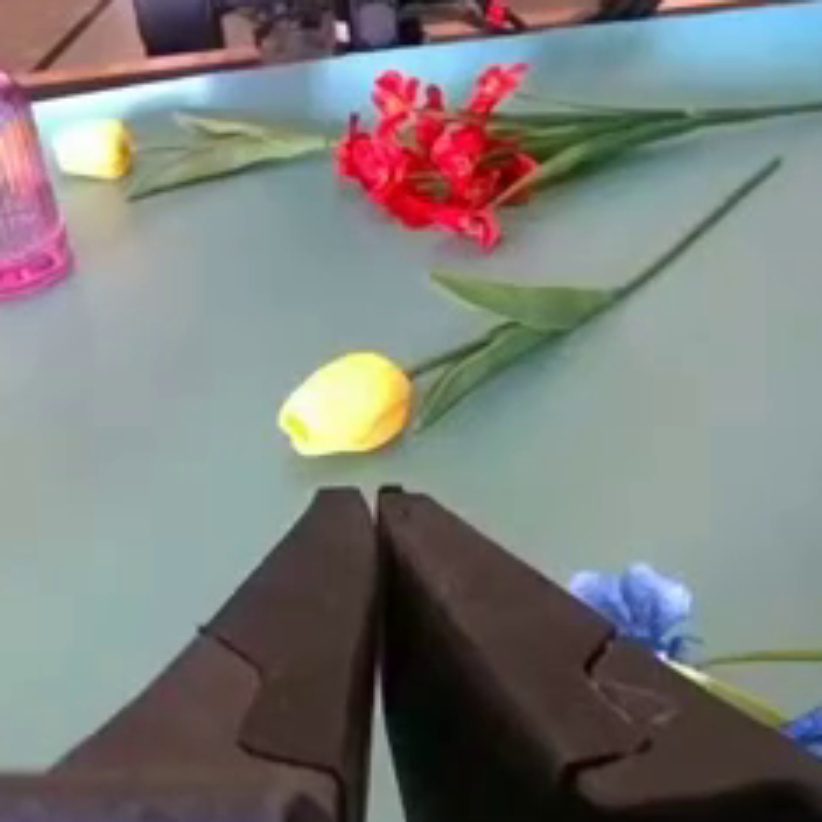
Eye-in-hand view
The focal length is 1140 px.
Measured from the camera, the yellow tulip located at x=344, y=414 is 0.381 meters away.
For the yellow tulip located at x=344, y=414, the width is 0.032 meters.
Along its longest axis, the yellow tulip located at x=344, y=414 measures 0.046 meters.
